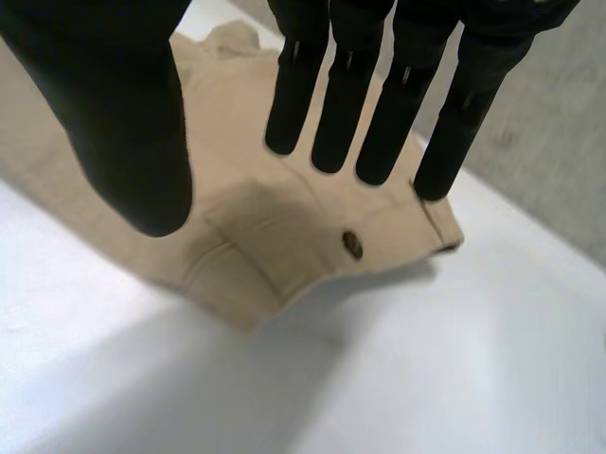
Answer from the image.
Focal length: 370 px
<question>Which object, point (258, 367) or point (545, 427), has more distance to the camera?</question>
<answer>Point (545, 427)</answer>
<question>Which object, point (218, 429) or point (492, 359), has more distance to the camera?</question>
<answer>Point (492, 359)</answer>
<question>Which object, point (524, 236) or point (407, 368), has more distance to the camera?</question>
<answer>Point (524, 236)</answer>
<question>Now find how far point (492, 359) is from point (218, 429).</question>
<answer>19.6 cm</answer>
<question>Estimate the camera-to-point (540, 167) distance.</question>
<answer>53.5 cm</answer>
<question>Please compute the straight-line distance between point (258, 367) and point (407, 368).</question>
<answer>9.2 cm</answer>
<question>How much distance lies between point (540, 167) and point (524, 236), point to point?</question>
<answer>13.7 cm</answer>
